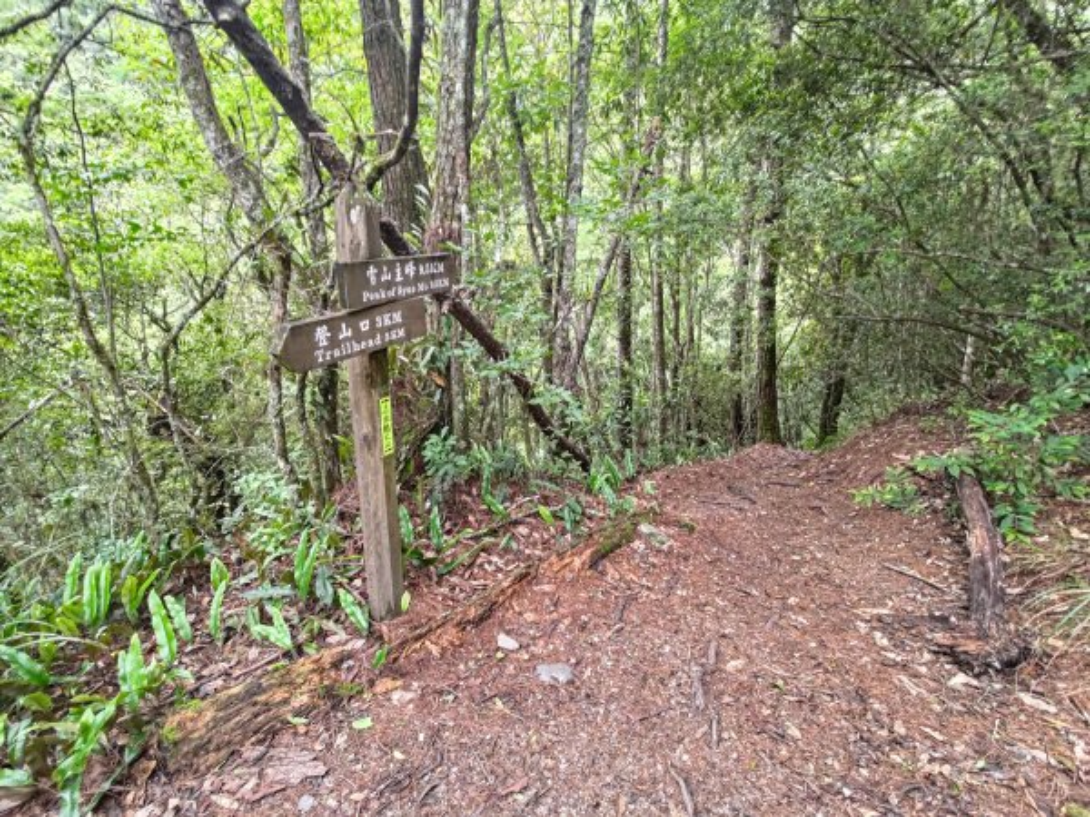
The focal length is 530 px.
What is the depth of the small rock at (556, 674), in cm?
254.2
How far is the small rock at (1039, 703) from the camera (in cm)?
229.1
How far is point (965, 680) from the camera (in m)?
2.459
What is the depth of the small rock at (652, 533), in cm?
376.7
